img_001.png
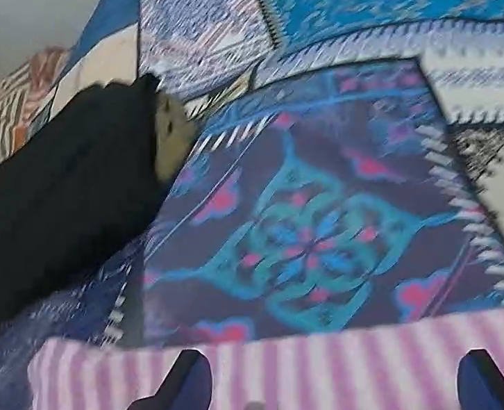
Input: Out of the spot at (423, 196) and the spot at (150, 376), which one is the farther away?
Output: the spot at (423, 196)
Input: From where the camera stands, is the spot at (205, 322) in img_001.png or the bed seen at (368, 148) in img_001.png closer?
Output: the spot at (205, 322) in img_001.png
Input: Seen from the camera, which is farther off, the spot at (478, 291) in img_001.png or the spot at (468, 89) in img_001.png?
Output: the spot at (468, 89) in img_001.png
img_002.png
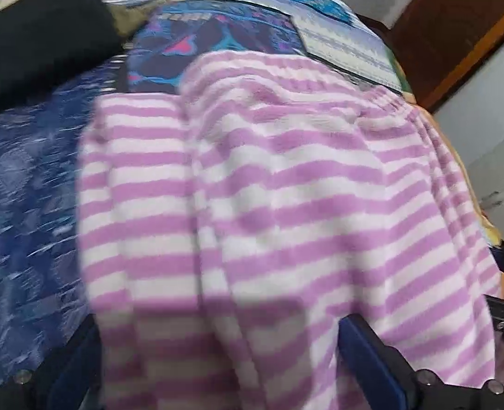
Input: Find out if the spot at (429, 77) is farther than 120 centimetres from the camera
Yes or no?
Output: yes
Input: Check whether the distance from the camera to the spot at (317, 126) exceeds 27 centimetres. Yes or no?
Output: no
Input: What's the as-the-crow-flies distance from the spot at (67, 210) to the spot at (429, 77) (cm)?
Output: 226.9 centimetres
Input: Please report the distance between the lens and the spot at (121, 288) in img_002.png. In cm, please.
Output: 9.2 centimetres
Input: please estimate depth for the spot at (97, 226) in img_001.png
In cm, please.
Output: 29.1 centimetres
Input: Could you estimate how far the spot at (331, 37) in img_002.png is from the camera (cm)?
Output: 33.9 centimetres
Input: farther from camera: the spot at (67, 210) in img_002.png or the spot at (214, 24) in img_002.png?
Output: the spot at (214, 24) in img_002.png
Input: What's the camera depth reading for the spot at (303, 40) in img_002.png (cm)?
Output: 29.8 centimetres
